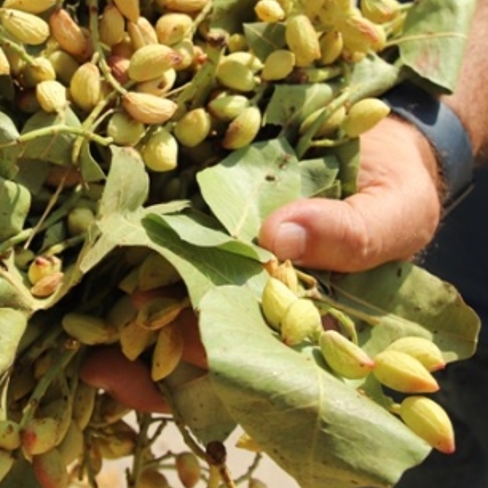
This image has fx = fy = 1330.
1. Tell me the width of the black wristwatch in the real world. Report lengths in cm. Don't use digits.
Two centimetres
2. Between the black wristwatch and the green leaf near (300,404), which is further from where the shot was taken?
The black wristwatch
